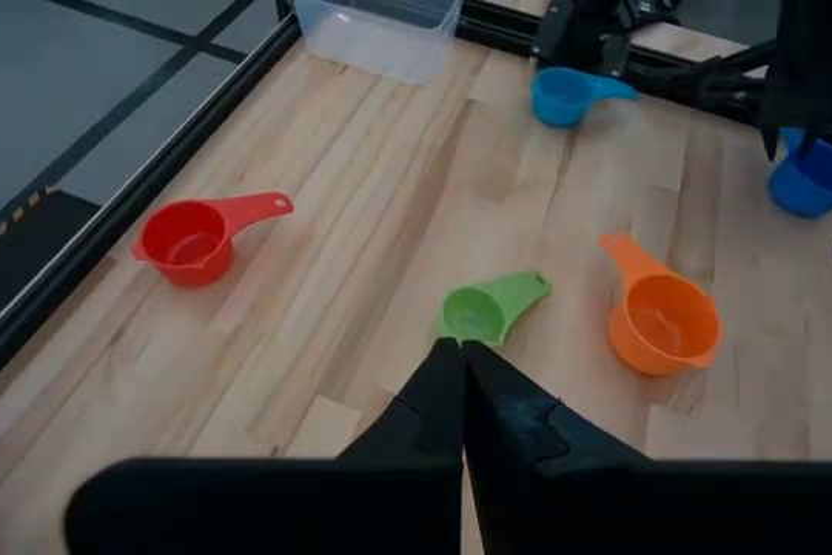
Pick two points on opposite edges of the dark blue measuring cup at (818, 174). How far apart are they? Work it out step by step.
True size ≈ 8.7 cm
Endpoints: (807, 216), (826, 144)
Apparent size = √((826 − 807)² + (216 − 144)²) = 74 px
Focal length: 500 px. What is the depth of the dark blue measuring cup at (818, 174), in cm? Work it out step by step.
Depth = focal length × true size / apparent size = 500 × 8.7 / 74 = 58.8 cm
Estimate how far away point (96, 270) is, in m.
0.467
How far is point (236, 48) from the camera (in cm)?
197.5
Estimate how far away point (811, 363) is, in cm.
47.4
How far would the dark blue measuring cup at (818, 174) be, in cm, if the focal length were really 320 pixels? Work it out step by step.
Depth = focal length × true size / apparent size = 320 × 8.7 / 74 = 37.6 cm
